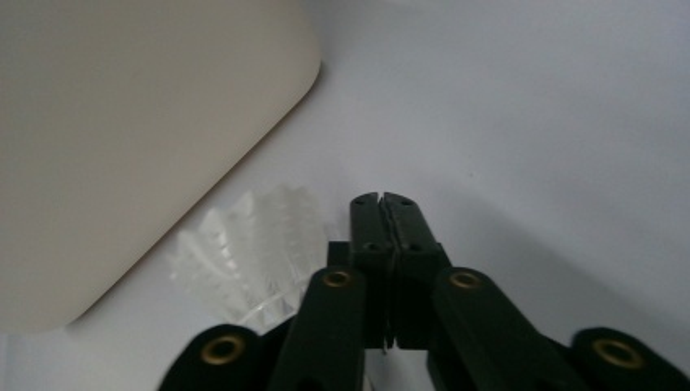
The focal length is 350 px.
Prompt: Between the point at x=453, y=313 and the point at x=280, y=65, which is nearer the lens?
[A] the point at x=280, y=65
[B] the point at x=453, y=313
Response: B

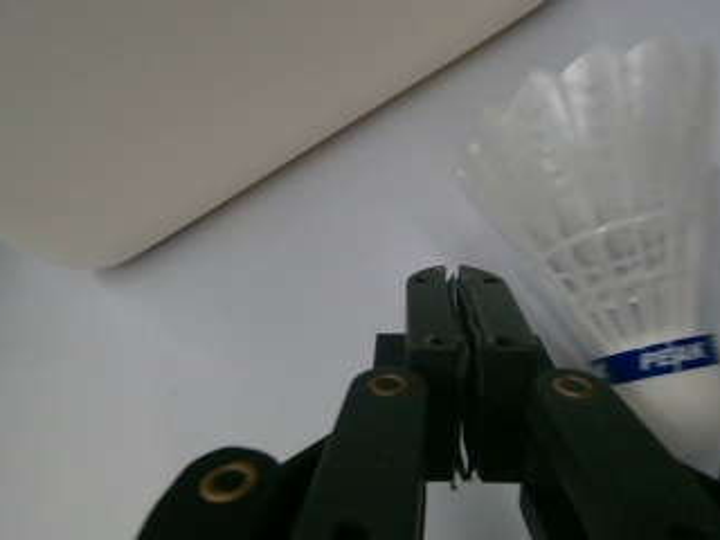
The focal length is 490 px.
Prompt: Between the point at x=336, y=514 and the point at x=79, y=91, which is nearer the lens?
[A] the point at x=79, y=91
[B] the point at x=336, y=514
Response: B

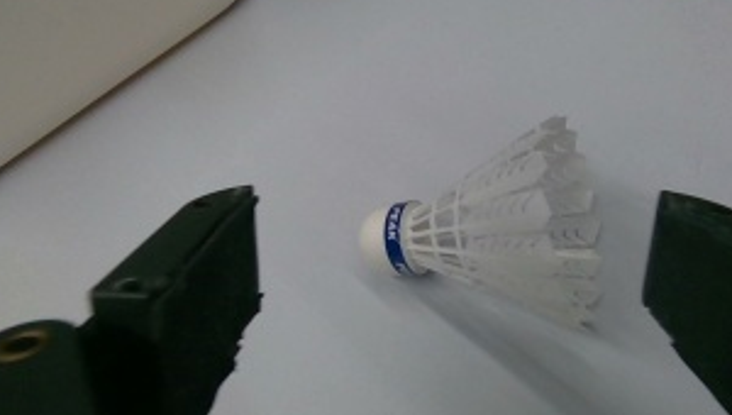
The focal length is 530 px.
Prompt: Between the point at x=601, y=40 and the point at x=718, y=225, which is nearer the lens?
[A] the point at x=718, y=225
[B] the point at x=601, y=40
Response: A

